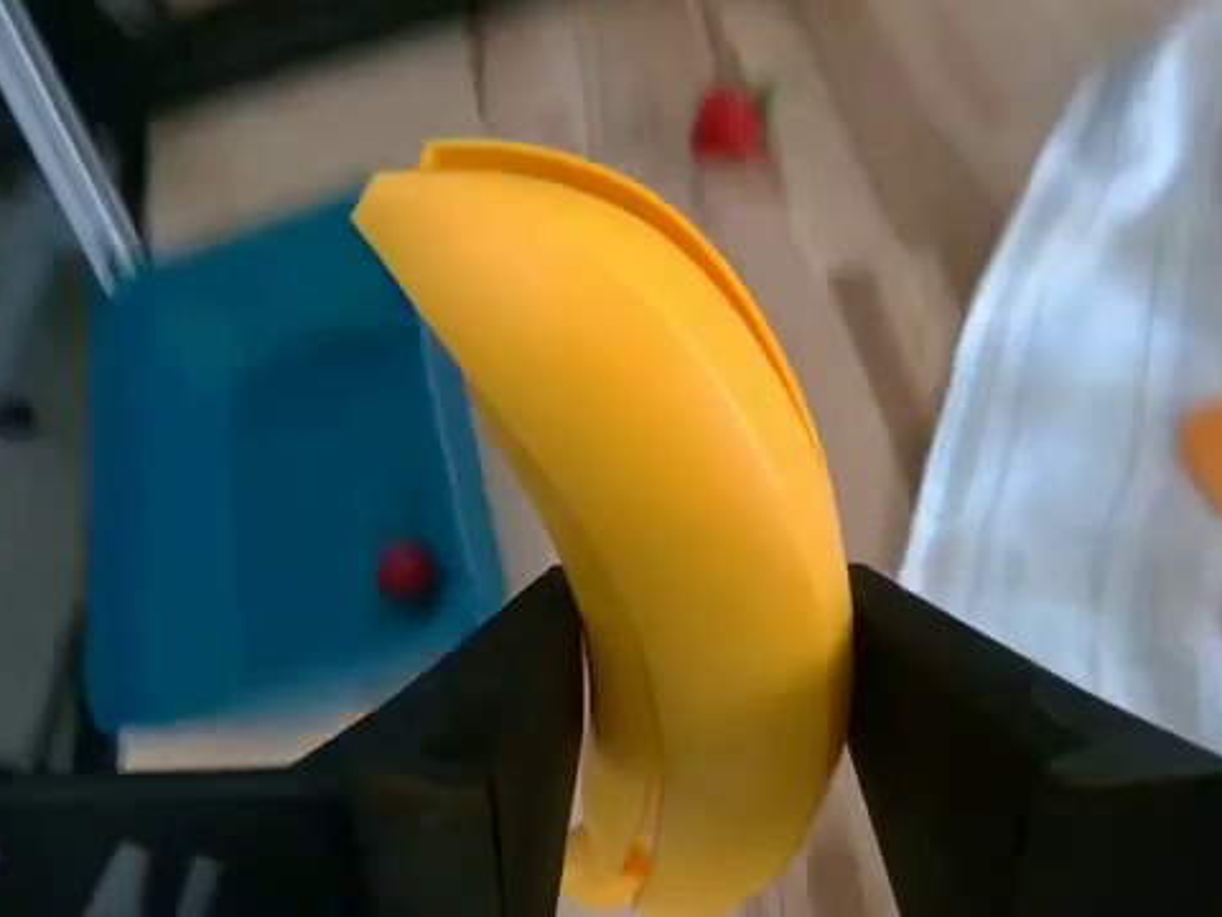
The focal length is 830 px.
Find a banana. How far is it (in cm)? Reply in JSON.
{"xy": [581, 301], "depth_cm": 7.9}
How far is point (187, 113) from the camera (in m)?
0.461
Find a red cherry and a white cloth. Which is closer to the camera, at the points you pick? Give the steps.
Red cherry: pixel (729, 128), depth ≈ 36.9 cm
White cloth: pixel (1215, 266), depth ≈ 31.0 cm
Compare the depths: 31.0 < 36.9
Closer to the camera: white cloth
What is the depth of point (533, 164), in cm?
8.8
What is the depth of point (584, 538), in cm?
8.4
